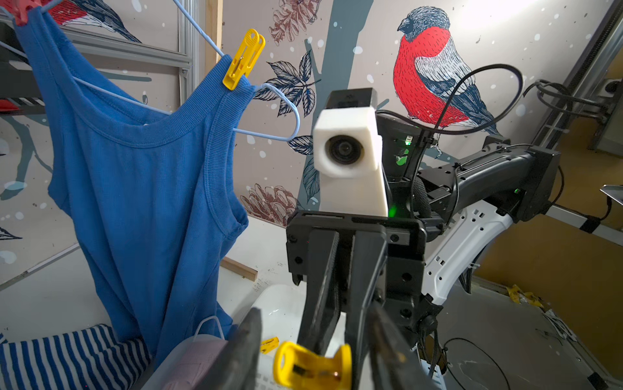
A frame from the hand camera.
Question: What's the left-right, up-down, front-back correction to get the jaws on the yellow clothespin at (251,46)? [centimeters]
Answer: Left by 5 cm / up by 11 cm / forward by 18 cm

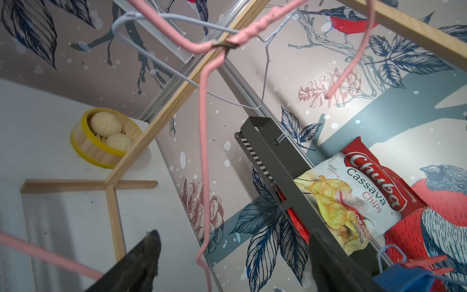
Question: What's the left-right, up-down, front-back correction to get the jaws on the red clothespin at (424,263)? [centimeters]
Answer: Right by 25 cm / down by 14 cm / forward by 7 cm

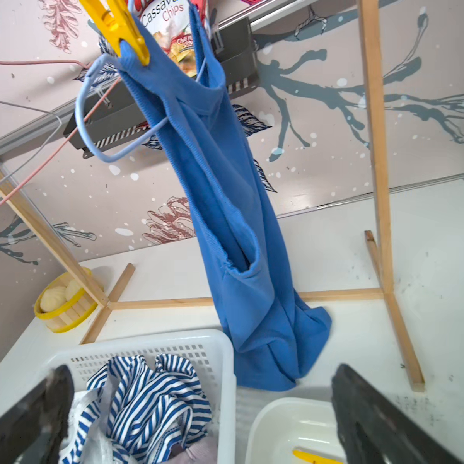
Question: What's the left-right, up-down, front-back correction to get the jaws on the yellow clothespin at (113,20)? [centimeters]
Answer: Left by 6 cm / up by 12 cm / forward by 14 cm

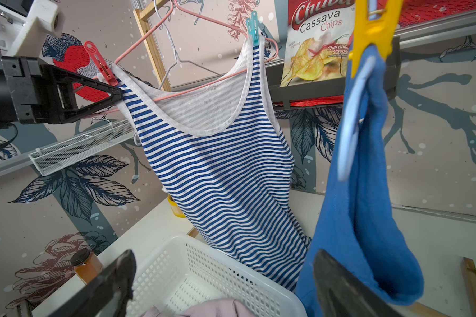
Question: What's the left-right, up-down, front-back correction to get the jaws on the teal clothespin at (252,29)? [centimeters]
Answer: Right by 5 cm / up by 14 cm / forward by 33 cm

